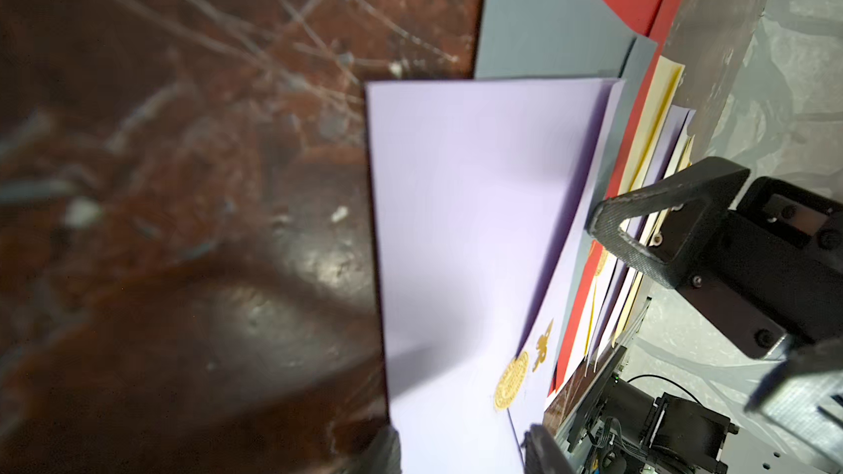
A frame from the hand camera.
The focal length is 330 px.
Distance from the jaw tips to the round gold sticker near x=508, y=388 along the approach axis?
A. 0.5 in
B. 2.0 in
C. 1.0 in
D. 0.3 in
B.
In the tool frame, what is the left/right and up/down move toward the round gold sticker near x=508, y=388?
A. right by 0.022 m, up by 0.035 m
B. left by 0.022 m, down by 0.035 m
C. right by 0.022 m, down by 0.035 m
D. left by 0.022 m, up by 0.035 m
C.
